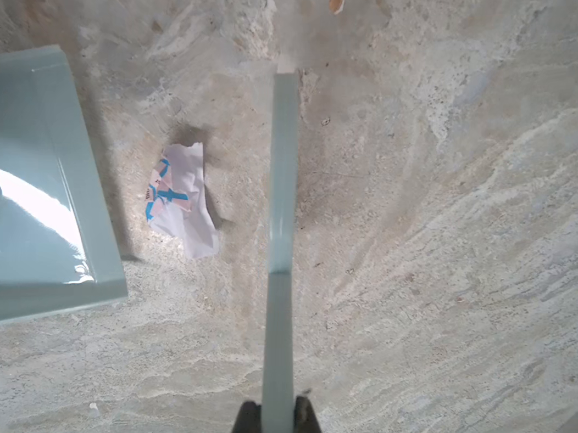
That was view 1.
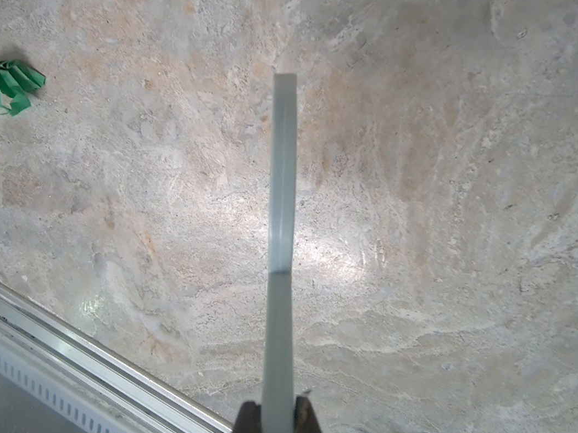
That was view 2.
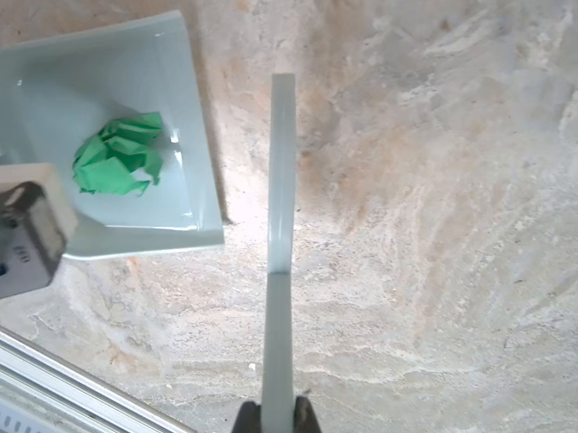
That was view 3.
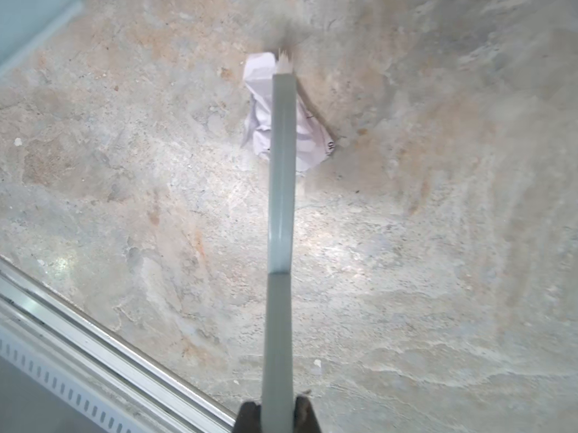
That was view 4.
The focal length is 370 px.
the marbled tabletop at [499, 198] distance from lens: 0.221 m
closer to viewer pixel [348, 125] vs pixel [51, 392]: pixel [348, 125]
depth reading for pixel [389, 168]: 0.230 m
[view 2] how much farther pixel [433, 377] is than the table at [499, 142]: 0.058 m
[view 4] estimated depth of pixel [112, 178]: 0.288 m
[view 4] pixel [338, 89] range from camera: 0.222 m
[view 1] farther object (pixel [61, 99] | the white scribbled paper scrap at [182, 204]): the white scribbled paper scrap at [182, 204]
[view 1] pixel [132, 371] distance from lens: 0.263 m
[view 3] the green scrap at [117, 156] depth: 0.212 m
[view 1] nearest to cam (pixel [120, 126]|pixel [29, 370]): pixel [120, 126]
